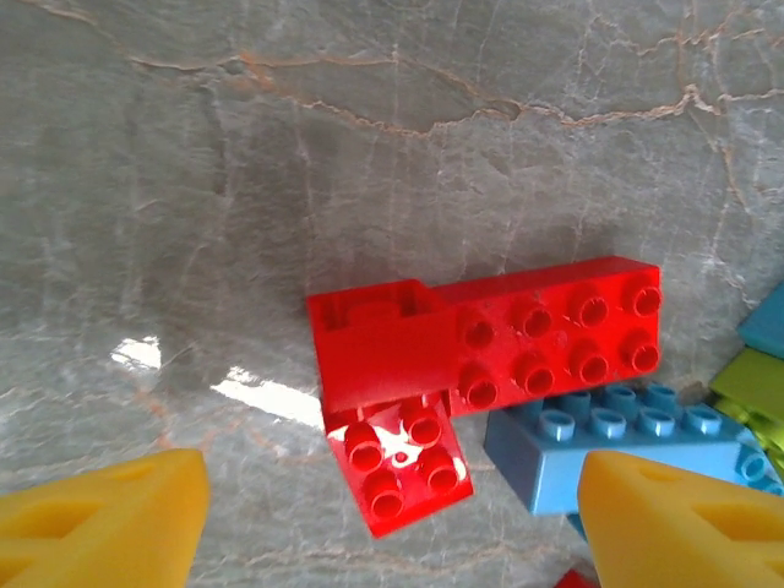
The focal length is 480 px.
Before grasping the light blue brick seen at [613, 435], should you move the gripper right? (yes/no)
yes

Along the gripper's pointing direction, how far is the fingertip plane from the small red brick seen at [398, 459]? Tell me briefly.
Something like 1.1 inches.

How far ahead of the fingertips, in the direction they point, is the light blue brick seen at [613, 435]? Tell me briefly.
About 1.3 inches.

